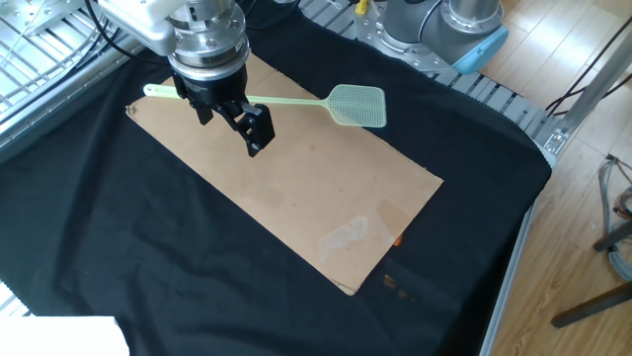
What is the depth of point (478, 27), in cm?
82.2
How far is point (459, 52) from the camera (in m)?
0.875
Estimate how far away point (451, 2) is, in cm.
82.0
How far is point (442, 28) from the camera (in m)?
0.870
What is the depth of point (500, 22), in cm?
82.9
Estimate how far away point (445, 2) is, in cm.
85.6
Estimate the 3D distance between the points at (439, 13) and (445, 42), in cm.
5.7
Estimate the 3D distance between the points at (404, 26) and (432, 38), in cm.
7.5
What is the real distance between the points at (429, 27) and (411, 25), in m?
0.044
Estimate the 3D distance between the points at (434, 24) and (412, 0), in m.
0.064
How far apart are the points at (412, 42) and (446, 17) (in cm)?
14.7
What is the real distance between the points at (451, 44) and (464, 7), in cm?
8.6
